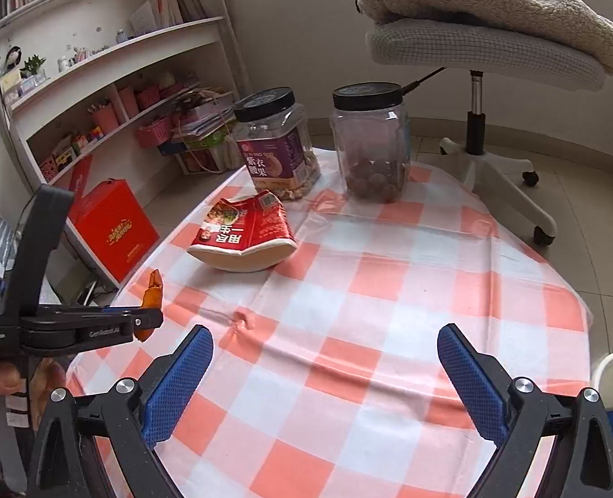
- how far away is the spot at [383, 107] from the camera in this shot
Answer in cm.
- The depth is 30.0 cm.
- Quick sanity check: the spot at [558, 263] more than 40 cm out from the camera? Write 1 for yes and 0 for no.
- 1
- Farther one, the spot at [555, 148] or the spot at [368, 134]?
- It would be the spot at [555, 148].
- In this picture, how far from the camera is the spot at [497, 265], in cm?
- Maybe 25.4 cm.
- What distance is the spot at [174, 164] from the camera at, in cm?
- 141.4 cm from the camera.
